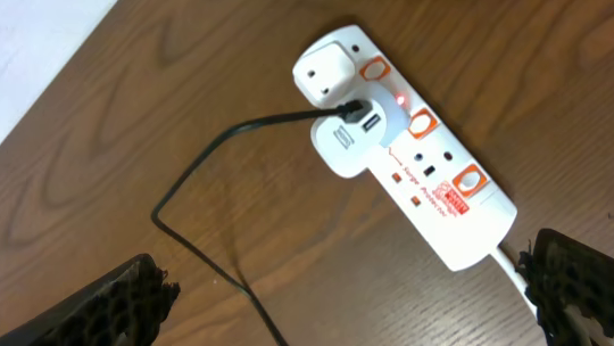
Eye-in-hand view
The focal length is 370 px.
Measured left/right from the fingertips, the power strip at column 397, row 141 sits 49 millimetres right.
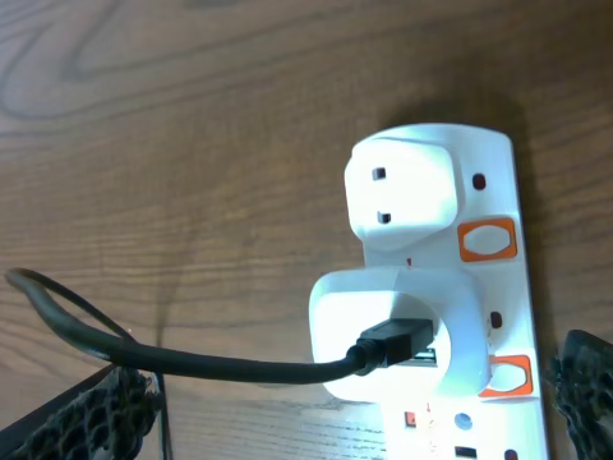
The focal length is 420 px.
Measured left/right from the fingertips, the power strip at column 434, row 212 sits 39 millimetres right.
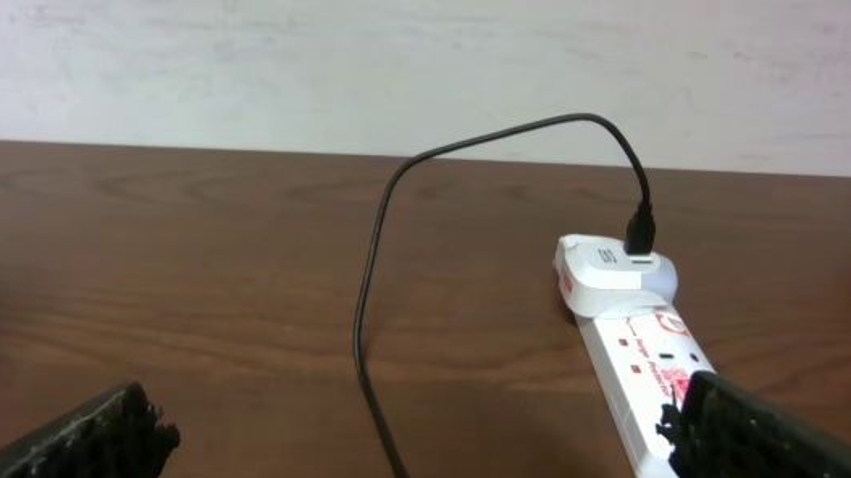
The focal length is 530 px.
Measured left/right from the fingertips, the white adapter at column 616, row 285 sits 131 millimetres right.
